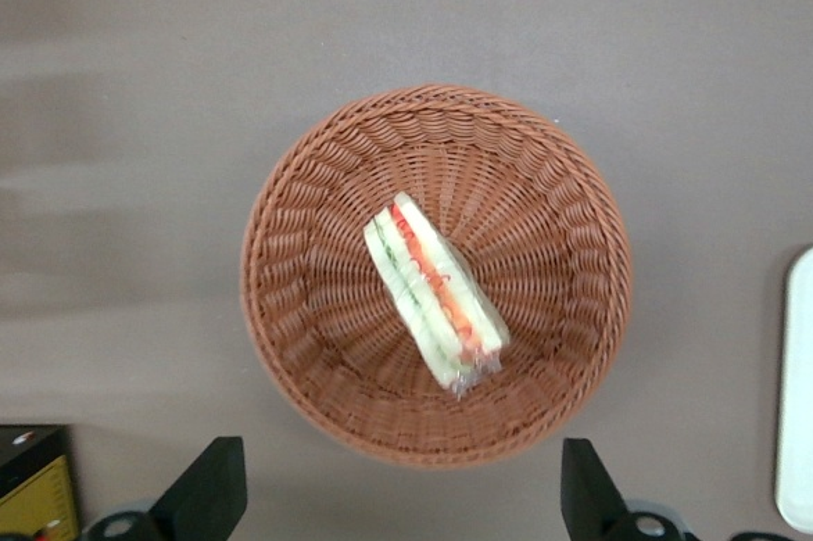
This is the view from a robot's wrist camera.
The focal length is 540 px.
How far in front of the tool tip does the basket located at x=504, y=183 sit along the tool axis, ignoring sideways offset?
28.0 cm.
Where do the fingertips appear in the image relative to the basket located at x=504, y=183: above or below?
Below.
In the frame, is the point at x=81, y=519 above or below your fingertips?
Below.
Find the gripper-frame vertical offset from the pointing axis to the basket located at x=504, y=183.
7.8 cm up.
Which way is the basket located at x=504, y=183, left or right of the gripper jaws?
Right.
